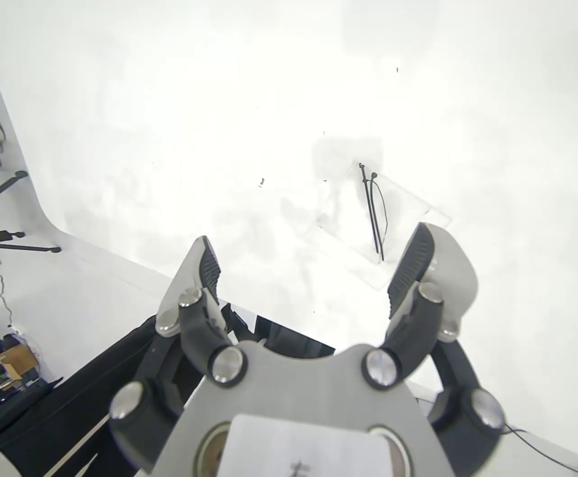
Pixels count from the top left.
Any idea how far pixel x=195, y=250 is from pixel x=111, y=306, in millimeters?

around 2500 mm

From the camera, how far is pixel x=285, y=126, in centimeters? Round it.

around 21 cm

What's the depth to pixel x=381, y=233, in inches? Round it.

around 9 in

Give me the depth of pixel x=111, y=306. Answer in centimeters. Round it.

around 180 cm

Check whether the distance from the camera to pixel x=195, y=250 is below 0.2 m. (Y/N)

Y

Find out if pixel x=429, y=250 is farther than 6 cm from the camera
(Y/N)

Y

